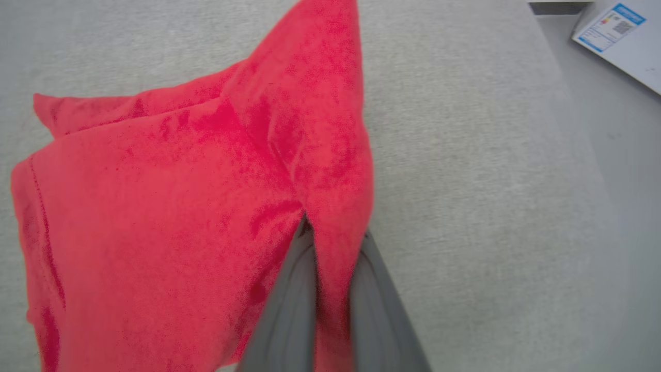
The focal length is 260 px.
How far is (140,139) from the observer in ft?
0.507

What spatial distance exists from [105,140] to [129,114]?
0.022 meters

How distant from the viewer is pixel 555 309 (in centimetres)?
14.4

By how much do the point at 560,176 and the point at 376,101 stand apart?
0.132m

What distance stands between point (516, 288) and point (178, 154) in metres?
0.223

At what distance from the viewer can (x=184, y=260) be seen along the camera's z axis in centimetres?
14.2

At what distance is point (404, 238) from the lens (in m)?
0.153

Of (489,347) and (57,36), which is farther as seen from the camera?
(57,36)

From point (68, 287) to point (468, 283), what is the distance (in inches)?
9.44

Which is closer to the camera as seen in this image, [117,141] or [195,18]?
[117,141]

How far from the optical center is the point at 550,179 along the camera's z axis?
16.2cm

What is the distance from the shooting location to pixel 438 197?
0.160 meters

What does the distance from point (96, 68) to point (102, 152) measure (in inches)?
2.69

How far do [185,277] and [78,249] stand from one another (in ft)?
0.237

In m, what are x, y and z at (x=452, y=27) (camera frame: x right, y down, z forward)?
(0.095, -0.120, 0.190)

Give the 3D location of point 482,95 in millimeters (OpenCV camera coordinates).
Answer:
(109, -62, 177)

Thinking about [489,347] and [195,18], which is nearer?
[489,347]

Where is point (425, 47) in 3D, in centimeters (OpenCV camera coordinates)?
(7.1, -10.0, 18.4)

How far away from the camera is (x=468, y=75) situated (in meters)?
0.180

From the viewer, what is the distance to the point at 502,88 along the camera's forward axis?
0.178 metres

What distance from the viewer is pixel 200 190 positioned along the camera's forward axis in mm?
152
